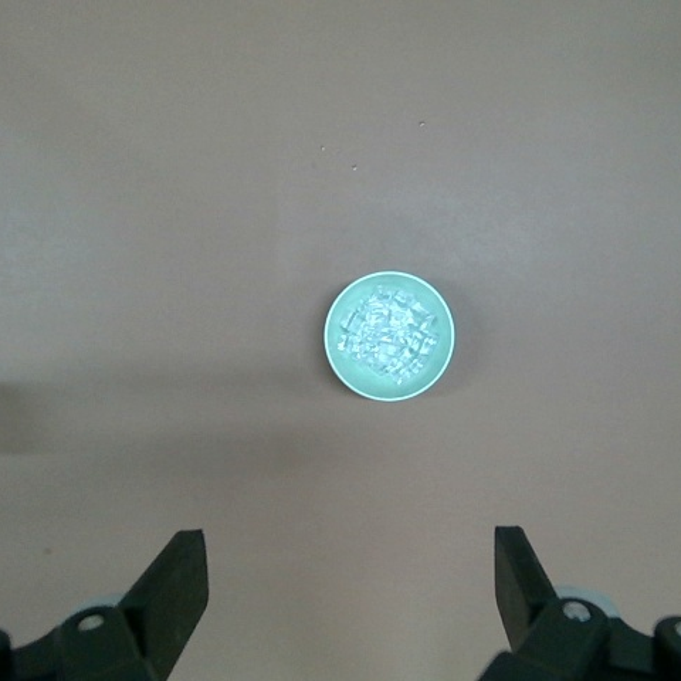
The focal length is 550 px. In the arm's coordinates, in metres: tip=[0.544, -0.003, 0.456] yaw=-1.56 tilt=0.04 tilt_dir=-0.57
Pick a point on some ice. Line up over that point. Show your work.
Ice: at (388, 336)
Where the gripper would land: (363, 365)
Gap right in the image ≈ 0.026 m
Gap up in the image ≈ 0.031 m
Image right, in the arm's axes = (cos(yaw), sin(yaw)) = (cos(-1.56), sin(-1.56)) = (0.011, -1.000)
Image up, in the arm's axes = (-sin(yaw), cos(yaw)) = (1.000, 0.011)
Move = gap right × image right + gap up × image up = 0.026 × (0.011, -1.000) + 0.031 × (1.000, 0.011) = (0.031, -0.026) m
Goal = tip + move = (0.544, -0.003) + (0.031, -0.026) = (0.575, -0.029) m
Distance to move = √(0.031² + (-0.026)²) = 0.040 m
Lined up before the move (within 0.02 m)? 0.040 ≥ 0.02, so no
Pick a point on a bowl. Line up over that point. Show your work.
Bowl: at (378, 386)
Where the gripper would land: (363, 365)
Gap right in the image ≈ 0.015 m
Gap up in the image ≈ -0.023 m
Image right, in the arm's axes = (cos(yaw), sin(yaw)) = (cos(-1.56), sin(-1.56)) = (0.011, -1.000)
Image up, in the arm's axes = (-sin(yaw), cos(yaw)) = (1.000, 0.011)
Move = gap right × image right + gap up × image up = 0.015 × (0.011, -1.000) + (-0.023) × (1.000, 0.011) = (-0.023, -0.015) m
Goal = tip + move = (0.544, -0.003) + (-0.023, -0.015) = (0.521, -0.018) m
Distance to move = √((-0.023)² + (-0.015)²) = 0.027 m
Lined up before the move (within 0.02 m)? 0.027 ≥ 0.02, so no
